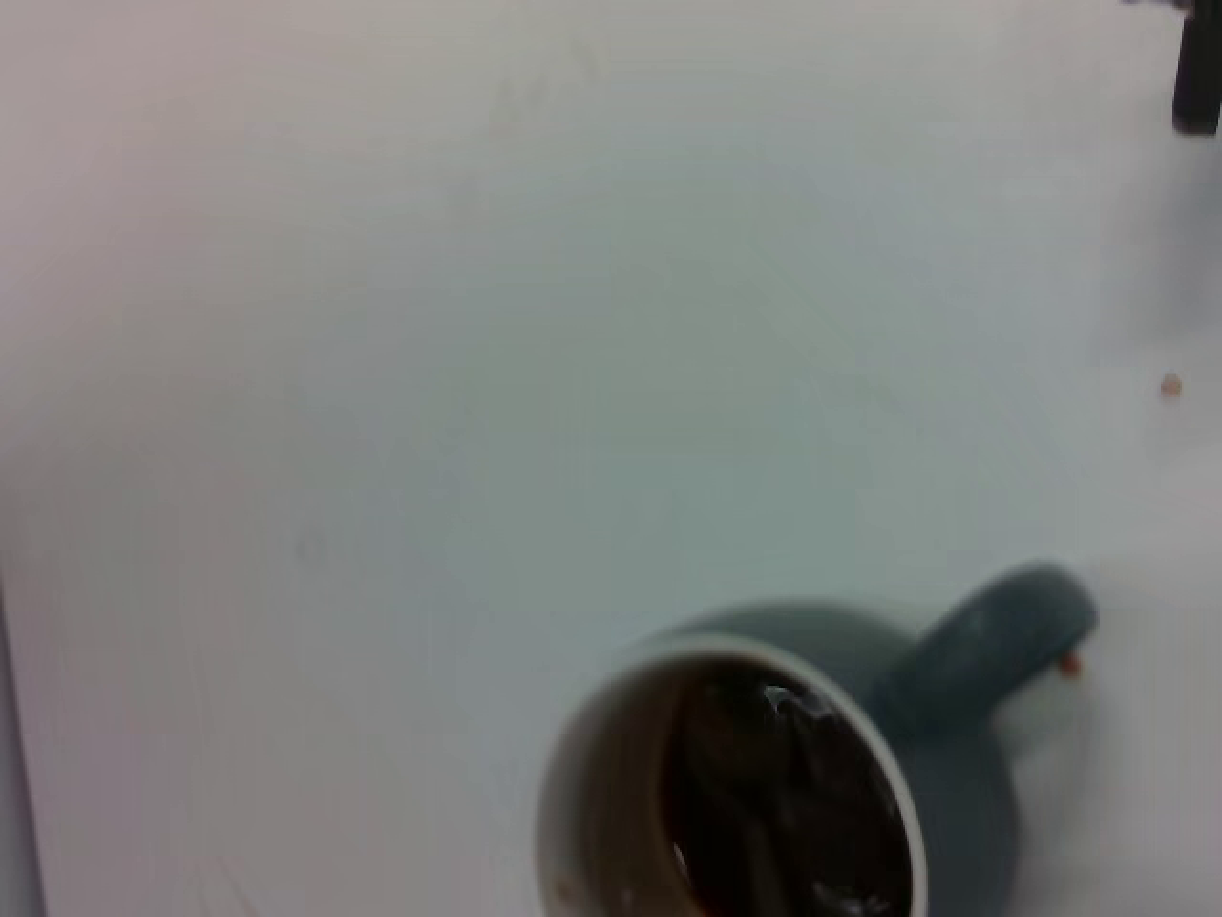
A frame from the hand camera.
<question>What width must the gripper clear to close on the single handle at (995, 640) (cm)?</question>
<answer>Maybe 1.9 cm.</answer>
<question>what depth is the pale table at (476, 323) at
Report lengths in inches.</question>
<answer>The camera is 13.7 in from the pale table at (476, 323).</answer>
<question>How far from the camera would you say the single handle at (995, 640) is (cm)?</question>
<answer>Roughly 21.5 cm.</answer>
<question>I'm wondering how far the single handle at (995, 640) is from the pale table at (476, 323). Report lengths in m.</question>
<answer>Straight line: 0.188 m.</answer>
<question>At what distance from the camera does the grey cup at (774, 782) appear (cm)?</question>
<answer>28.6 cm or so.</answer>
